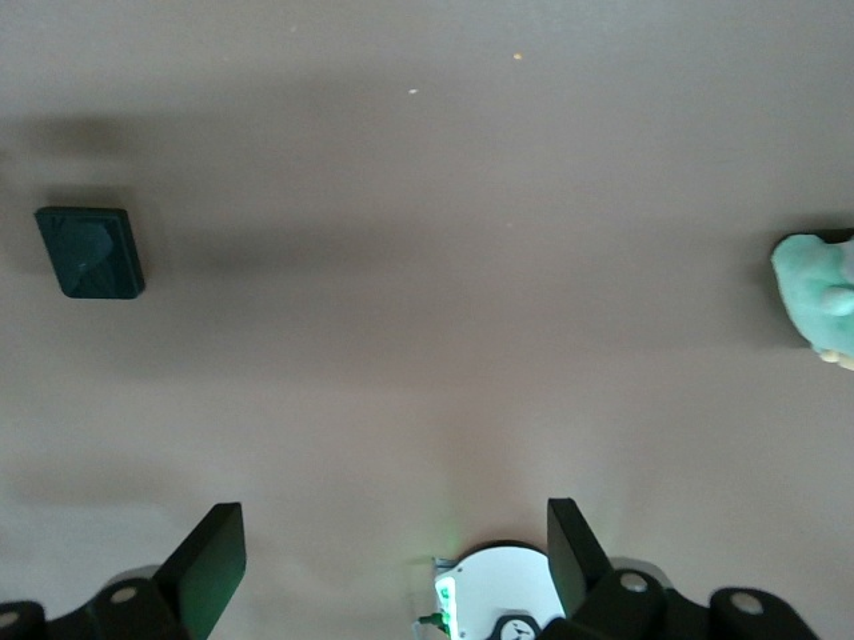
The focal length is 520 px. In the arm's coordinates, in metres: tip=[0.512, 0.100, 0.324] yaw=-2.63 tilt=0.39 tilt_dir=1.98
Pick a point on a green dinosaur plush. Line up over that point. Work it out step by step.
Green dinosaur plush: pixel (814, 270)
Going straight down, the gripper lands at: (427, 209)
Gap right in the image ≈ 0.317 m
Gap up in the image ≈ -0.037 m
Image right, in the arm's axes = (cos(yaw), sin(yaw)) = (cos(-2.63), sin(-2.63)) = (-0.872, -0.490)
Image up, in the arm's axes = (-sin(yaw), cos(yaw)) = (0.490, -0.872)
Move = gap right × image right + gap up × image up = 0.317 × (-0.872, -0.490) + (-0.037) × (0.490, -0.872) = (-0.295, -0.123) m
Goal = tip + move = (0.512, 0.100) + (-0.295, -0.123) = (0.217, -0.023) m
Distance to move = √((-0.295)² + (-0.123)²) = 0.320 m
Lined up before the move (within 0.02 m)? 0.320 ≥ 0.02, so no
